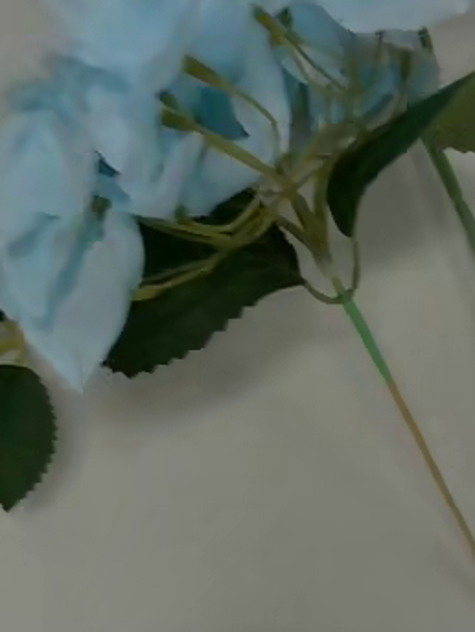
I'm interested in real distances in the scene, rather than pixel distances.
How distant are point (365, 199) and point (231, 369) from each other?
0.09 metres

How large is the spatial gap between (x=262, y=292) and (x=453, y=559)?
0.470ft

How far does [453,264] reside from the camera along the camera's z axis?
294 mm

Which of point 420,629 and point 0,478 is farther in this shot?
point 420,629

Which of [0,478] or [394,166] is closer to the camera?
[0,478]

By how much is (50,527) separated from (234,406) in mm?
78

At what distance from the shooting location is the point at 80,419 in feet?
0.83

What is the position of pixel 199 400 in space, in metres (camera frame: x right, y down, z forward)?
(-0.014, 0.031, 0.265)

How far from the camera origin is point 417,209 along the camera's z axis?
0.955 feet

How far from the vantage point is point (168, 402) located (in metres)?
0.26

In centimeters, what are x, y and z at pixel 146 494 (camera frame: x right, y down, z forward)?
(-3.3, 6.5, 25.9)

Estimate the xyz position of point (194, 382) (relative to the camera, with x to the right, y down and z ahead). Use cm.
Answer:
(-1.6, 2.5, 26.5)

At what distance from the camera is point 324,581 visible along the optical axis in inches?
10.78

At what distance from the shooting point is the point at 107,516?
25.5 centimetres

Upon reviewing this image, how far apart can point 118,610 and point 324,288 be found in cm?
14.2

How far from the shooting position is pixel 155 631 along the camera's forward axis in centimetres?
25.7

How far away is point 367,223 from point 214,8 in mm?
114

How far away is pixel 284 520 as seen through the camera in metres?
0.27

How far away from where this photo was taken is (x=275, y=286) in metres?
0.25

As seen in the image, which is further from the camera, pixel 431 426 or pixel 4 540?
pixel 431 426

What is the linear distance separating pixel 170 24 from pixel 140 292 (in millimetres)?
83
